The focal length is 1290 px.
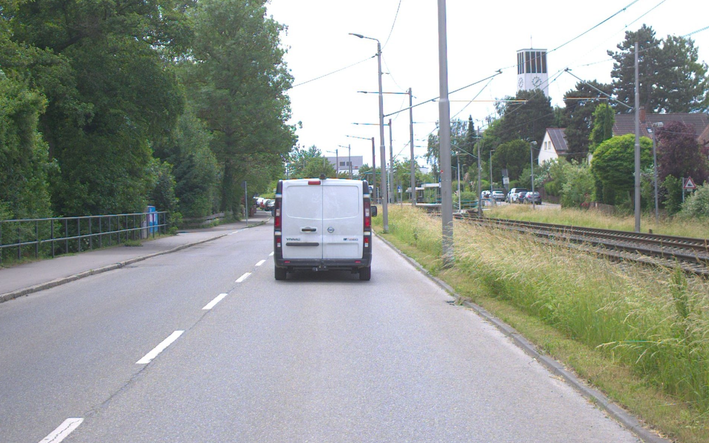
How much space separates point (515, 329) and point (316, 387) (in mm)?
4981

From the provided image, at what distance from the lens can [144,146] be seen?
176 feet

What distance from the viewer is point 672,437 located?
814cm

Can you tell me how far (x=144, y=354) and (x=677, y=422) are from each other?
6086 millimetres

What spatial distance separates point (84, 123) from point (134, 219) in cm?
443

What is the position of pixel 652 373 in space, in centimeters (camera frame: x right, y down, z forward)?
(244, 123, 1056)

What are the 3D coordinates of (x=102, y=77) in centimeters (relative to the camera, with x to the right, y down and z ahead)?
(-886, -504, 4528)

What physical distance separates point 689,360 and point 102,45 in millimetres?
43782

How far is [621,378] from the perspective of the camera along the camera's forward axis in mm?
10773

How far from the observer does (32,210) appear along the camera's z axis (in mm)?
33457

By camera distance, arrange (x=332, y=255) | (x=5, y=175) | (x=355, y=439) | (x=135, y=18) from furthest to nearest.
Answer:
(x=135, y=18)
(x=5, y=175)
(x=332, y=255)
(x=355, y=439)

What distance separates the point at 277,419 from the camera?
905 cm

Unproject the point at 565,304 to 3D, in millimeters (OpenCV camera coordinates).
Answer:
(2260, 880, 13842)

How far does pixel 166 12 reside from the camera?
44.8 m

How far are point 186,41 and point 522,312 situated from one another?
33.0 meters

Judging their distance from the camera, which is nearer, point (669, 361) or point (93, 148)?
point (669, 361)

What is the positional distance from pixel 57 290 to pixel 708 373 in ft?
56.4

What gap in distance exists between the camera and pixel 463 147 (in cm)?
2593

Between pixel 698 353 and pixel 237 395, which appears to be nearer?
pixel 698 353

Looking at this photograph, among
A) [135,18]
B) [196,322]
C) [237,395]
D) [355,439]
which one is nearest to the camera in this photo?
[355,439]

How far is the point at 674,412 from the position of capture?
29.2 feet

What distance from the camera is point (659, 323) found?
10.3 m

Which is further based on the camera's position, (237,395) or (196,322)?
(196,322)
